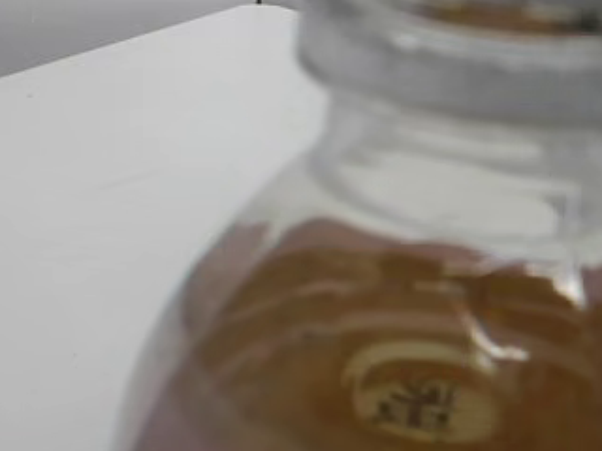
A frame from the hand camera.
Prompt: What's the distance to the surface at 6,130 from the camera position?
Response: That's 48.2 centimetres.

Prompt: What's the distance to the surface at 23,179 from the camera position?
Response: That's 43.8 centimetres.

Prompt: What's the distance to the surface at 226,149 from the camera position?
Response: That's 47.8 centimetres.

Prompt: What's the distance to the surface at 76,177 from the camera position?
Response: That's 44.2 centimetres.

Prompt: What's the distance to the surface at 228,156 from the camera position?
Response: That's 47.0 centimetres.

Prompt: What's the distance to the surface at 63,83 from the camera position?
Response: That's 53.9 centimetres.

